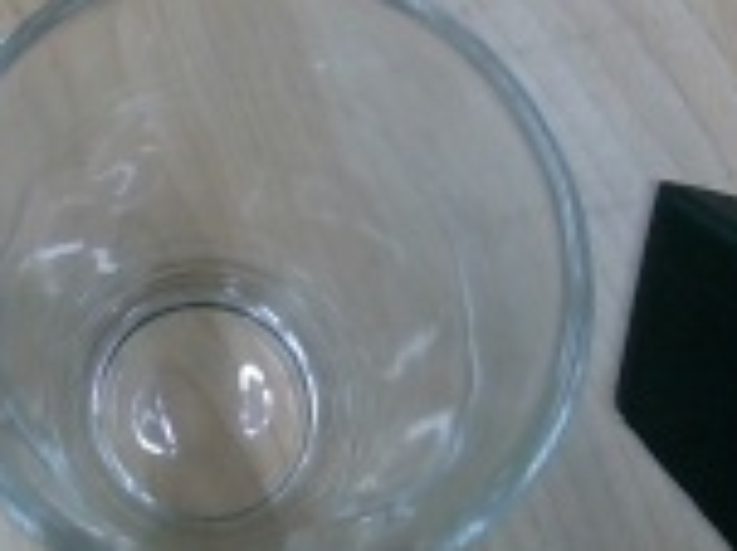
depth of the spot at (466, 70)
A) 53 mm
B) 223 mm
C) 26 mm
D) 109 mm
D
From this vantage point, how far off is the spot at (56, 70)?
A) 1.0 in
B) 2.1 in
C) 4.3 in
C
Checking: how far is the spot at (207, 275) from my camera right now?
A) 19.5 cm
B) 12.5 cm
A
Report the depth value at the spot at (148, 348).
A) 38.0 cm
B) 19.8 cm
B
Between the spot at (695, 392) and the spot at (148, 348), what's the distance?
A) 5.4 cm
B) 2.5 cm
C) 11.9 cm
C
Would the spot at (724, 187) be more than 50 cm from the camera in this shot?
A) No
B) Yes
A
